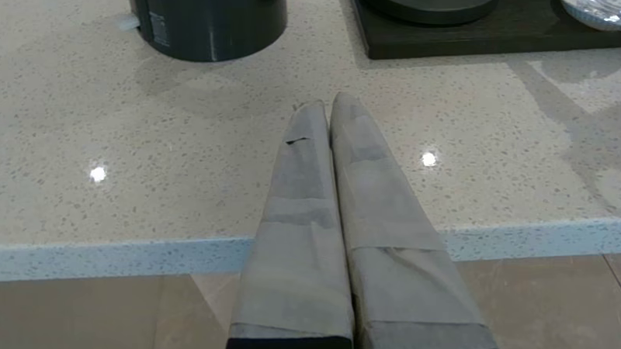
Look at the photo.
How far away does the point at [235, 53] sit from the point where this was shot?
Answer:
roughly 439 millimetres
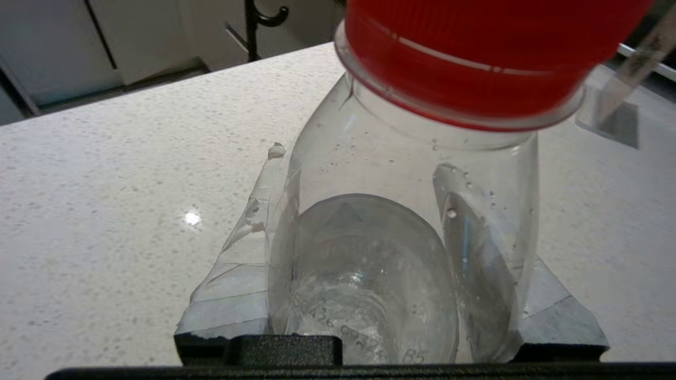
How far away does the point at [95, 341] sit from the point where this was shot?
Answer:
roughly 190 millimetres
